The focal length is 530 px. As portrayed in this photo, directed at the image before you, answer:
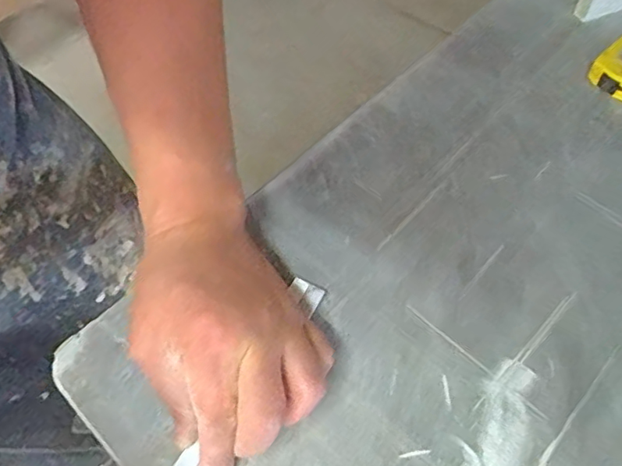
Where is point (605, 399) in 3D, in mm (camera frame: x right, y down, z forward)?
(169, 96, 299)

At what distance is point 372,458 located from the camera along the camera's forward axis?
11.50 inches

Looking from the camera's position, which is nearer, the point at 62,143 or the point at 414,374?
the point at 414,374

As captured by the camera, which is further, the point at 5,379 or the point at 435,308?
the point at 5,379

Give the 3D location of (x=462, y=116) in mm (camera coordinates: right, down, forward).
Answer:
(123, -95, 427)

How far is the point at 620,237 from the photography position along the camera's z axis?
0.349m

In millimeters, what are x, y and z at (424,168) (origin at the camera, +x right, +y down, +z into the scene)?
(87, -49, 402)

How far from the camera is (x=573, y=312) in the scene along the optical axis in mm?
329

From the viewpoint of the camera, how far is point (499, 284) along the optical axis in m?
0.347

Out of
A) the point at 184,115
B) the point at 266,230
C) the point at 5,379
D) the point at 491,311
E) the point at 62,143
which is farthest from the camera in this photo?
the point at 5,379

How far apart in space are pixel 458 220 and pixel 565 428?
5.98 inches

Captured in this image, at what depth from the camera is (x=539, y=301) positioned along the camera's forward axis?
0.335 meters

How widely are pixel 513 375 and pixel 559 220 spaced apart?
0.121 meters

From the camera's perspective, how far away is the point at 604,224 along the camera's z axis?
0.357m

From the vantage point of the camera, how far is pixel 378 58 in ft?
5.783

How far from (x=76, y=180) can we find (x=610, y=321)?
44.1cm

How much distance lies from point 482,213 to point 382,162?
8.5 cm

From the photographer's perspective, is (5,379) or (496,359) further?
(5,379)

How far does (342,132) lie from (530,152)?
0.145 meters

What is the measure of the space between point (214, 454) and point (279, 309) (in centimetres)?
8.0

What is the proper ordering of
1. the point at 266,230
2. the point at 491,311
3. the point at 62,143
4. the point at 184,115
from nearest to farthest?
the point at 184,115, the point at 491,311, the point at 266,230, the point at 62,143

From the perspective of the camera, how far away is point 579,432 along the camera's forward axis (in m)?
0.290

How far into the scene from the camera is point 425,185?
395 millimetres
